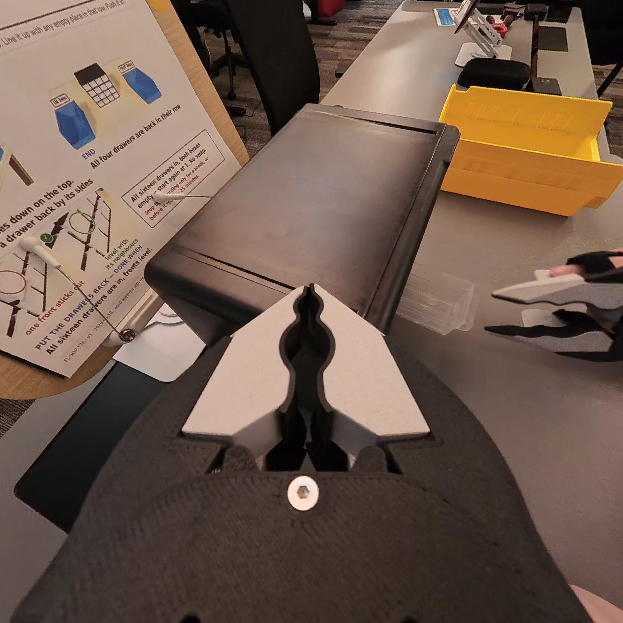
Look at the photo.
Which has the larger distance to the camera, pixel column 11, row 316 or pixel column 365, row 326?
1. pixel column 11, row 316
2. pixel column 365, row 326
1.
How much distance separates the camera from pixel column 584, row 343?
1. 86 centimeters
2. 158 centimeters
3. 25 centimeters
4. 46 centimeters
3.
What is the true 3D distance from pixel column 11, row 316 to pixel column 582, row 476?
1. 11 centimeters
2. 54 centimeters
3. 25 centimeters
2.
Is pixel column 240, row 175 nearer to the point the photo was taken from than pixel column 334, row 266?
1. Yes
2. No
2.
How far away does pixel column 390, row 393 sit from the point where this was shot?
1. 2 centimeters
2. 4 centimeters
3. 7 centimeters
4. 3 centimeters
3.
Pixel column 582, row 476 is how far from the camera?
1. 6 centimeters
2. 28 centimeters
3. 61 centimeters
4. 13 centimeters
2.
